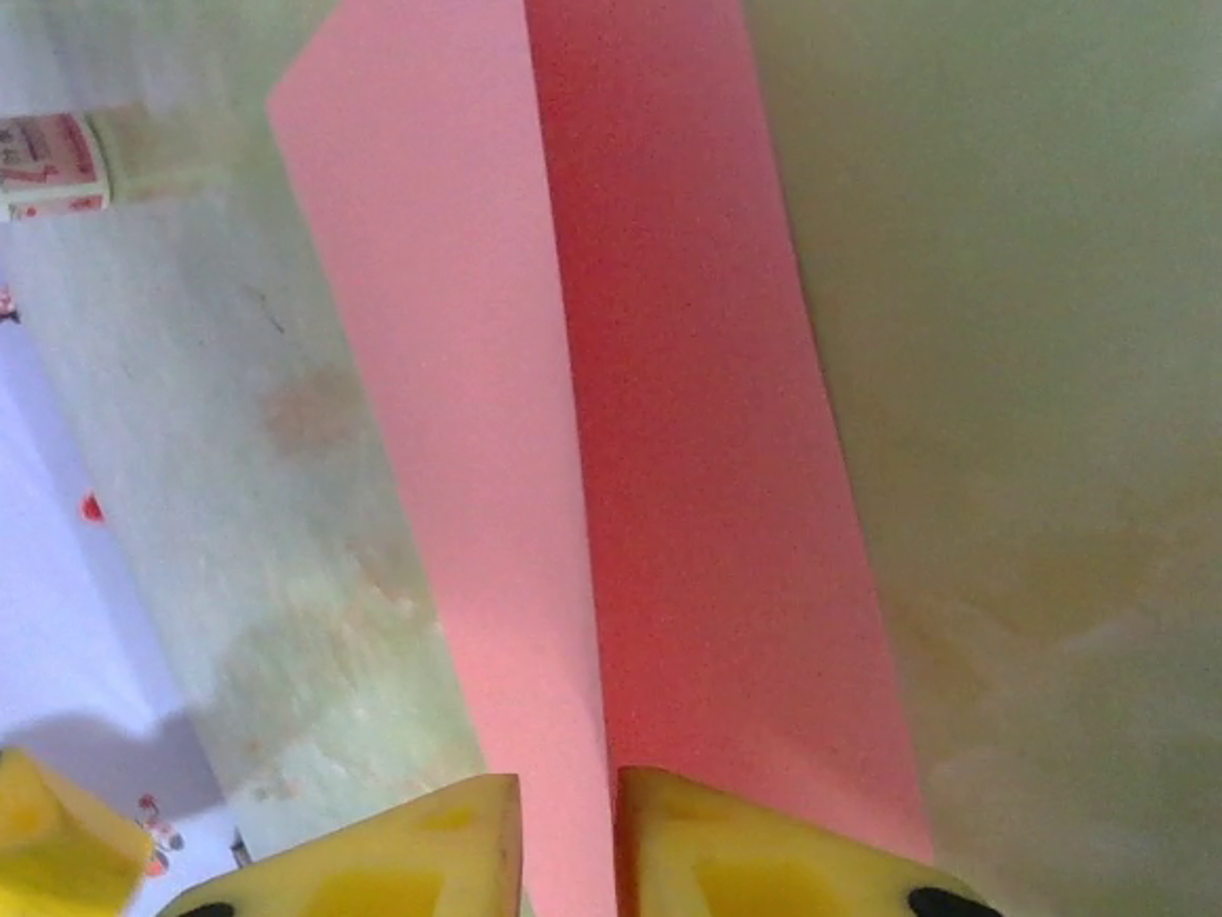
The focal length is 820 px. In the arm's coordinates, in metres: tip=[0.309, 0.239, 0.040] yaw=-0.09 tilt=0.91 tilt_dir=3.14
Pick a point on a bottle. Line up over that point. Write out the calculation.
Bottle: pixel (72, 161)
Going straight down, the gripper lands at: (724, 705)
Offset right in the picture: about -0.250 m
Offset up in the picture: about 0.049 m
Picture right, in the arm's axes = (cos(yaw), sin(yaw)) = (cos(-0.09), sin(-0.09)) = (0.996, -0.090)
Picture up, in the arm's axes = (-sin(yaw), cos(yaw)) = (0.090, 0.996)
Move = offset right * picture right + offset up * picture up = -0.250 * (0.996, -0.090) + 0.049 * (0.090, 0.996) = (-0.245, 0.071) m
Goal = tip + move = (0.309, 0.239) + (-0.245, 0.071) = (0.064, 0.310) m
Length of the move = sqrt((-0.245)^2 + 0.071^2) = 0.255 m
Lined up already (within 0.02 m)? 0.255 >= 0.02, so no
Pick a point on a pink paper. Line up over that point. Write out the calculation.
Pink paper: pixel (405, 116)
Going straight down, the gripper lands at: (724, 705)
Offset right in the picture: about -0.064 m
Offset up in the picture: about 0.067 m
Picture right, in the arm's axes = (cos(yaw), sin(yaw)) = (cos(-0.09), sin(-0.09)) = (0.996, -0.090)
Picture up, in the arm's axes = (-sin(yaw), cos(yaw)) = (0.090, 0.996)
Move = offset right * picture right + offset up * picture up = -0.064 * (0.996, -0.090) + 0.067 * (0.090, 0.996) = (-0.058, 0.072) m
Goal = tip + move = (0.309, 0.239) + (-0.058, 0.072) = (0.251, 0.311) m
Length of the move = sqrt((-0.058)^2 + 0.072^2) = 0.092 m
Lined up already (within 0.02 m)? 0.092 >= 0.02, so no
